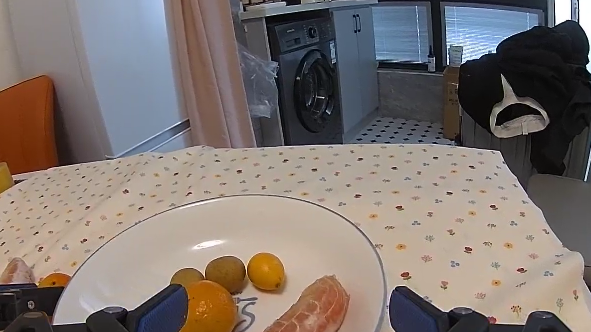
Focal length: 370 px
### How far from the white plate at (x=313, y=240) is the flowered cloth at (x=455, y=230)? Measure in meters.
Approx. 0.119 m.

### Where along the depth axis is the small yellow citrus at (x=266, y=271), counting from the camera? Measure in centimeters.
Approx. 23.7 cm.

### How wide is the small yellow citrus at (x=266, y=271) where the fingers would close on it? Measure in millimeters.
Approx. 25 mm.

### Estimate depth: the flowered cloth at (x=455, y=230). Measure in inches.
Approx. 11.0 in.

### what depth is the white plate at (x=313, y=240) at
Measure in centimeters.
Approx. 25.7 cm.

